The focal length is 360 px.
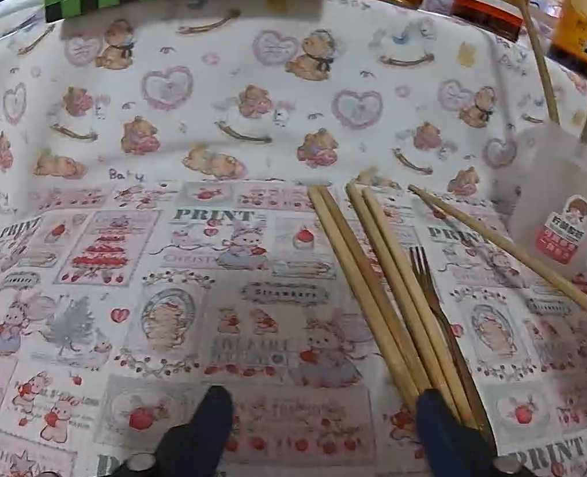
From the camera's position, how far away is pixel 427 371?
0.147 meters

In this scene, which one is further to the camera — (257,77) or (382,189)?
(382,189)

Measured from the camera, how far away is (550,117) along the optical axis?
192 millimetres

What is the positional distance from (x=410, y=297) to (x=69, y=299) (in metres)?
0.189

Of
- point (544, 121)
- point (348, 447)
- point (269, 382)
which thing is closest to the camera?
point (348, 447)

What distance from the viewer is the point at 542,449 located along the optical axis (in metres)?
0.113

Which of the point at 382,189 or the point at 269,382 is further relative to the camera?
the point at 382,189

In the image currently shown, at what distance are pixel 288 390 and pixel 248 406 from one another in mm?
19

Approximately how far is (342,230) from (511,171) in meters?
0.179

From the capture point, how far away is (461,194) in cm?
29.0

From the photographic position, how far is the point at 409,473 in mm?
109

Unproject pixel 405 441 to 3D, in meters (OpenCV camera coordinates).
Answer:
(0.045, 0.081, 0.121)

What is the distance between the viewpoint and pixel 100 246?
0.664 ft

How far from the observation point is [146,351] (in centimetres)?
14.7

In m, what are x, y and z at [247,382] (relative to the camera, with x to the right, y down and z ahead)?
(-0.020, 0.060, 0.140)

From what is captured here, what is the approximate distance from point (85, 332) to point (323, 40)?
21.9 centimetres

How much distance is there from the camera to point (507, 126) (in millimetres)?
245

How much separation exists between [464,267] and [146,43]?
0.256 meters

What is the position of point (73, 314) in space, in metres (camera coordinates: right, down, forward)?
(-0.118, 0.035, 0.160)

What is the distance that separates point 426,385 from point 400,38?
0.215m

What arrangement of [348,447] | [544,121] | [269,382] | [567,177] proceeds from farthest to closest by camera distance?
[544,121]
[567,177]
[269,382]
[348,447]

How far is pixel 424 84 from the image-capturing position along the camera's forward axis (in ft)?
0.746

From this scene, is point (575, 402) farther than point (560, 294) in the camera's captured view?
No
